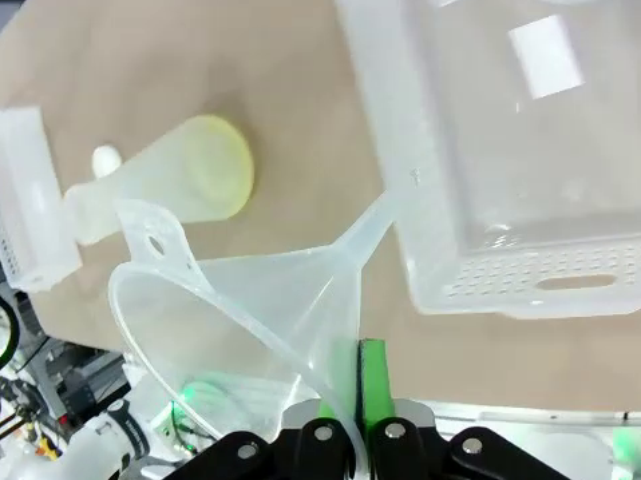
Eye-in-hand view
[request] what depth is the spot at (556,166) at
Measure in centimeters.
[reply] 31 centimeters
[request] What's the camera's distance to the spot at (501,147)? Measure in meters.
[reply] 0.33 meters
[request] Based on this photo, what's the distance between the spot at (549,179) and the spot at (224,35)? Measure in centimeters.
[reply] 32 centimeters
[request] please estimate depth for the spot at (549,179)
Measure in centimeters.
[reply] 32 centimeters
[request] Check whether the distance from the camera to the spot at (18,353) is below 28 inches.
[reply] no
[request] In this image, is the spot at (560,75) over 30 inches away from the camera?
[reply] no
